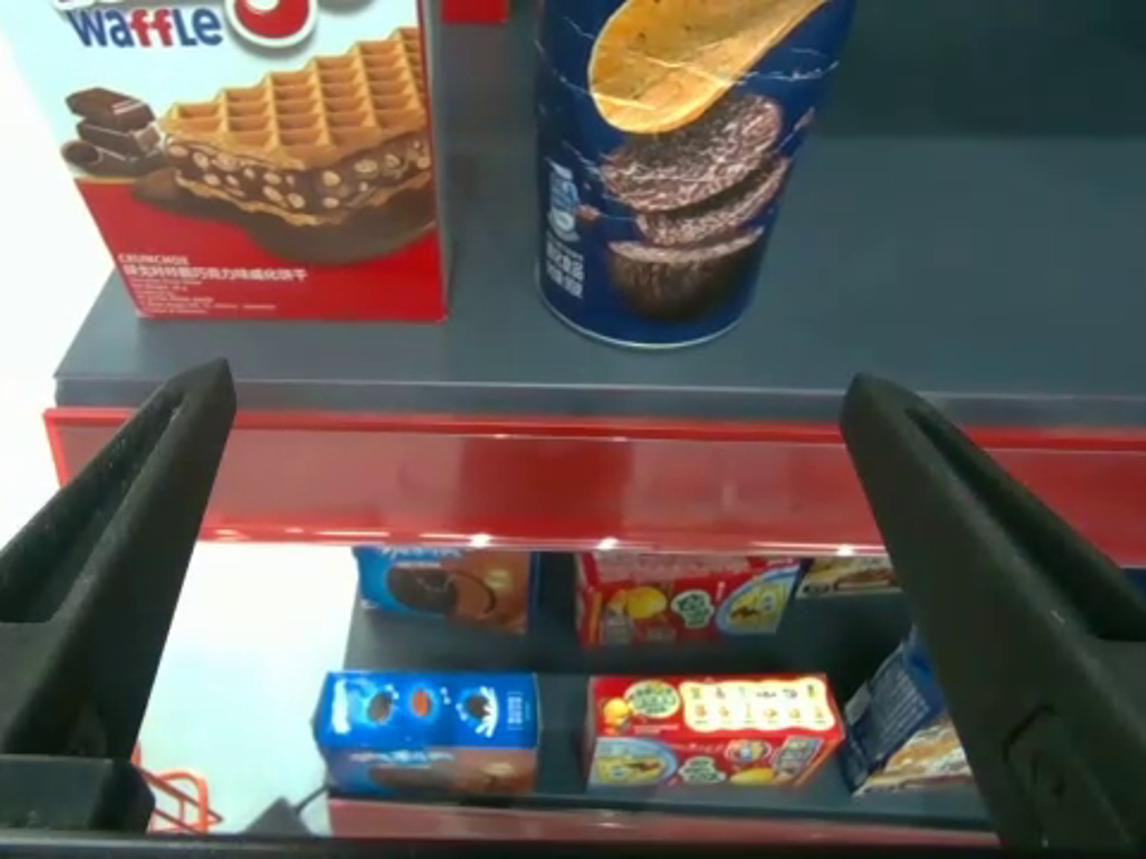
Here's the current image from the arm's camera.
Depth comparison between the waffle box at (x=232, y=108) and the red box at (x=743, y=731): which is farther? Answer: the red box
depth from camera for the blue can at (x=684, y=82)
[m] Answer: 0.172 meters
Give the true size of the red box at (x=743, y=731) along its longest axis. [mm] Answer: 154 millimeters
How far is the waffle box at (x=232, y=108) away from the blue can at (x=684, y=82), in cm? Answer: 10.6 centimeters
